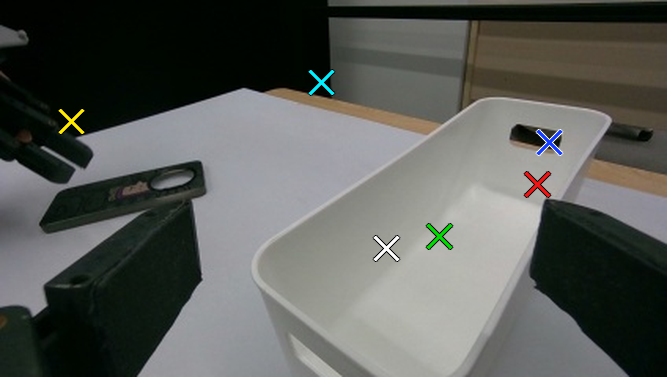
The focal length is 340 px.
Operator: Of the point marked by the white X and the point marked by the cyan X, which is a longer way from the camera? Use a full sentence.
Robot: Between the point marked by the white X and the point marked by the cyan X, the more distant from the lens is the point marked by the cyan X.
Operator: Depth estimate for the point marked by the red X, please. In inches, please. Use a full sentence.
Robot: The z-distance from the camera to the point marked by the red X is 12.3 inches.
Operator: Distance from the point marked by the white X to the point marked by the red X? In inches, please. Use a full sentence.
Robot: The Euclidean distance from the point marked by the red X to the point marked by the white X measures 6.6 inches.
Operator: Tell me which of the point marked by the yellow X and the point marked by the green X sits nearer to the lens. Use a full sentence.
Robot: In the depth comparison of the point marked by the yellow X and the point marked by the green X, the closer one is the point marked by the green X.
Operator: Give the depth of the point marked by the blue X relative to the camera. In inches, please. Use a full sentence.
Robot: The camera is separated from the point marked by the blue X by 69.1 inches.
